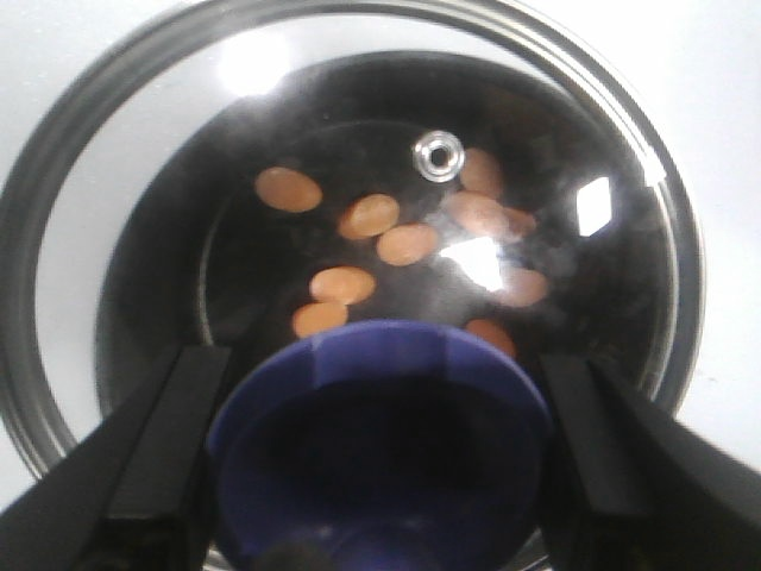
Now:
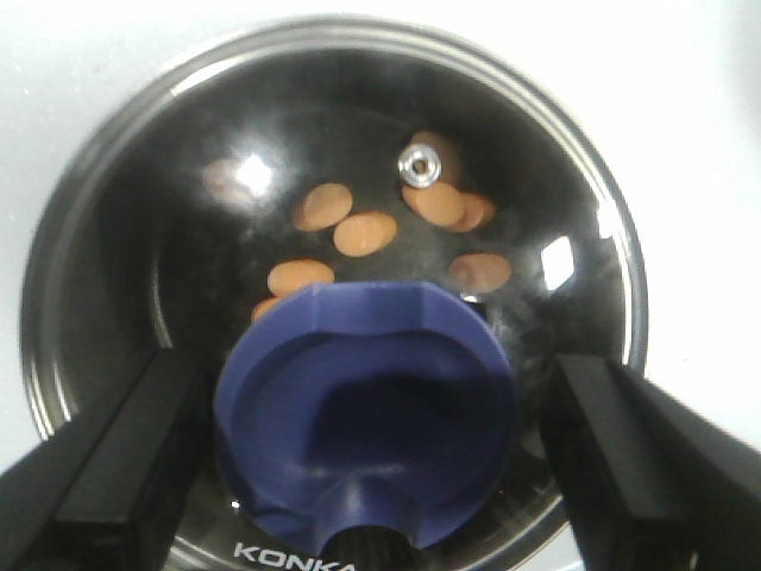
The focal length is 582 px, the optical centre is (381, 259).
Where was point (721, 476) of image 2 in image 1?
on the gripper
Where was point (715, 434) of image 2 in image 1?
on the gripper
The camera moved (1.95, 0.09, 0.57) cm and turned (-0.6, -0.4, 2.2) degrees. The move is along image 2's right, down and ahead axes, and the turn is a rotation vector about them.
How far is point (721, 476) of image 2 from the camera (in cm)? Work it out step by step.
In image 1: it moves with the camera, so can't triangulate
Estimated depth ≈ 7.1 cm
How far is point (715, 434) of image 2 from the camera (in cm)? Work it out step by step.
In image 1: it moves with the camera, so can't triangulate
Estimated depth ≈ 8.3 cm
